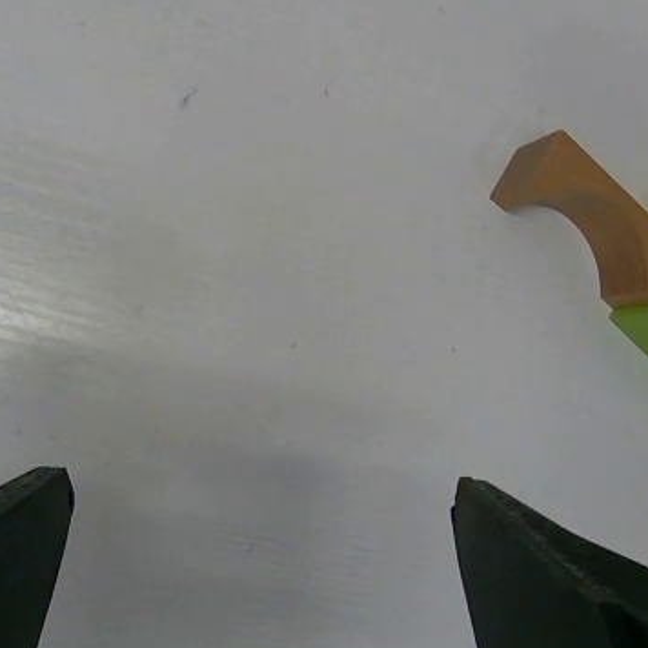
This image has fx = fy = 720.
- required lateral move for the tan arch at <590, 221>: right
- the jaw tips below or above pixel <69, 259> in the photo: below
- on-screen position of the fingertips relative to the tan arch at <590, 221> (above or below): below
